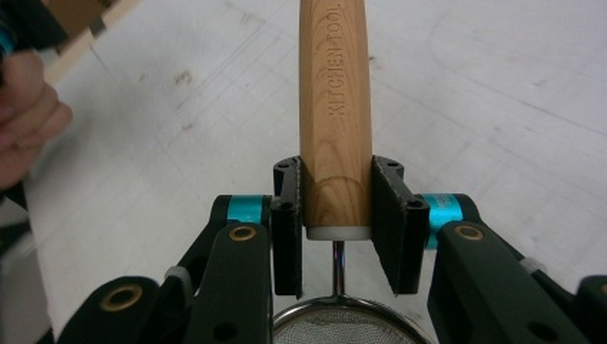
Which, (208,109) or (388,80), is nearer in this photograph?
(388,80)

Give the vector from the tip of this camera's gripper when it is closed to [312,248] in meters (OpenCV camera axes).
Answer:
(-0.004, 0.030, 0.043)

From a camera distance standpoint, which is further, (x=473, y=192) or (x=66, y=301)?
(x=66, y=301)

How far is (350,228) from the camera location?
9.7cm

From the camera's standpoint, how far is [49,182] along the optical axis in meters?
0.27

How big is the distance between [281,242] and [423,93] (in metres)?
0.13

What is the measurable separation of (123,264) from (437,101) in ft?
0.69

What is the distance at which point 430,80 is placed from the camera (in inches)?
6.74

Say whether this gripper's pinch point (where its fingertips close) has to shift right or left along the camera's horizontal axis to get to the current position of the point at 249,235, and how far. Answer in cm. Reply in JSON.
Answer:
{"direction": "left", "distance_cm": 2.1}

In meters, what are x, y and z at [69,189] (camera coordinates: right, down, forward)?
(-0.190, 0.014, 0.251)

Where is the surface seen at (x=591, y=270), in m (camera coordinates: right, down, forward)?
(0.105, 0.035, 0.112)

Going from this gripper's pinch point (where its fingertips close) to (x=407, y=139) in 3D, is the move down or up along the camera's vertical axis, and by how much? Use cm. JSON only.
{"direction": "up", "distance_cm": 2.5}

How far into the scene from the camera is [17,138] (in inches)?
8.68

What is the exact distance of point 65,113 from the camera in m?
0.23

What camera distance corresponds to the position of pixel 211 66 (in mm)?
253

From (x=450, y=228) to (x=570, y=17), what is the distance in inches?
6.40

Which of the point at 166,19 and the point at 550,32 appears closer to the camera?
the point at 550,32

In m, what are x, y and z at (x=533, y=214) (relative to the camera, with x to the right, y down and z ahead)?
(0.094, 0.017, 0.126)

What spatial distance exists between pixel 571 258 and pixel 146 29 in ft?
1.26

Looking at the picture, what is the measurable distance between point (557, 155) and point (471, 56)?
6.9cm

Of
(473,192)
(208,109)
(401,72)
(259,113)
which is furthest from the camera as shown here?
(208,109)

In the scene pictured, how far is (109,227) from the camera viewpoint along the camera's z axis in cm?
21.5

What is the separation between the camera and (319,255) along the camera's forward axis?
0.499 feet

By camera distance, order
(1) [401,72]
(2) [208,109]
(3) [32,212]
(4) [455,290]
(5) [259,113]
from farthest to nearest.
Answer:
(3) [32,212], (2) [208,109], (5) [259,113], (1) [401,72], (4) [455,290]

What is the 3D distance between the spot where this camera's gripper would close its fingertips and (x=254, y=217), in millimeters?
39

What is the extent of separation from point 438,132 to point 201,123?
0.16 metres

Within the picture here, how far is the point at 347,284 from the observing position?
14.2cm
